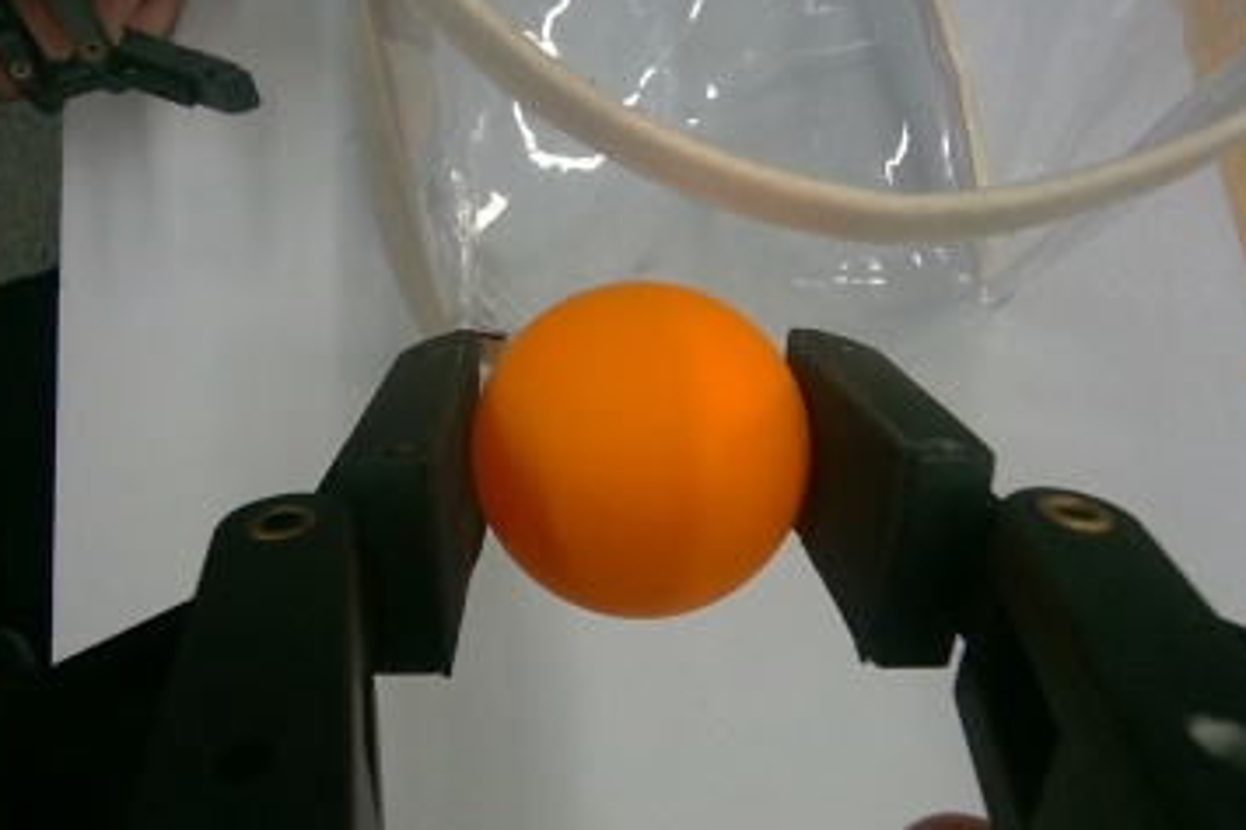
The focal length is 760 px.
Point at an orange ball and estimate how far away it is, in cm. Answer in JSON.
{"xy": [638, 425], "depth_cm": 8.8}
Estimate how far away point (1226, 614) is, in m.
0.284
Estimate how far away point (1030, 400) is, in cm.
30.2
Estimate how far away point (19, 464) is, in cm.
42.3
